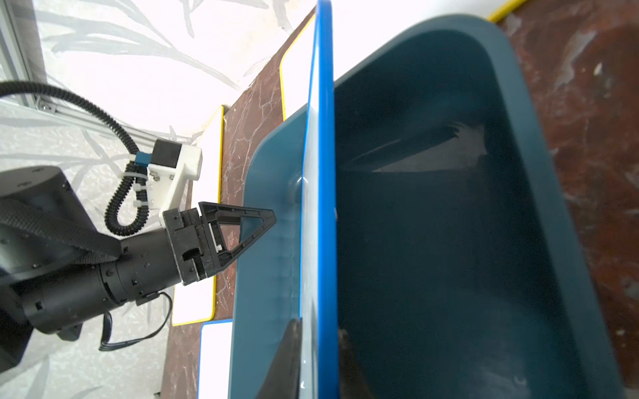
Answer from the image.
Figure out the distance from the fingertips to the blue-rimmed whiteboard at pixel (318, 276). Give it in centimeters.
Around 4.0 cm.
